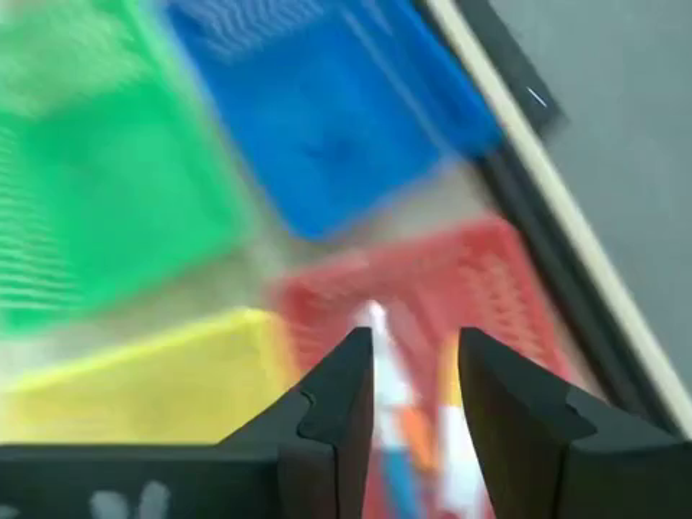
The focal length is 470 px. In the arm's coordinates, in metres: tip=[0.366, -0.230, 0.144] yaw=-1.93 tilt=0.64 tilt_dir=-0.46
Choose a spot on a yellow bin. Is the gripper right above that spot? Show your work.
Yellow bin: at (175, 389)
Spot straight below the gripper: (369, 372)
Gap right in the image ≈ -0.099 m
Gap up in the image ≈ -0.009 m
Image right, in the arm's axes = (cos(yaw), sin(yaw)) = (cos(-1.93), sin(-1.93)) = (-0.352, -0.936)
Image up, in the arm's axes = (-sin(yaw), cos(yaw)) = (0.936, -0.352)
Move = gap right * image right + gap up * image up = -0.099 * (-0.352, -0.936) + (-0.009) * (0.936, -0.352) = (0.026, 0.096) m
New position = tip + move = (0.366, -0.230) + (0.026, 0.096) = (0.392, -0.134) m
Distance to move = sqrt(0.026^2 + 0.096^2) = 0.099 m
Lined up (within 0.02 m)? 0.099 >= 0.02, so no
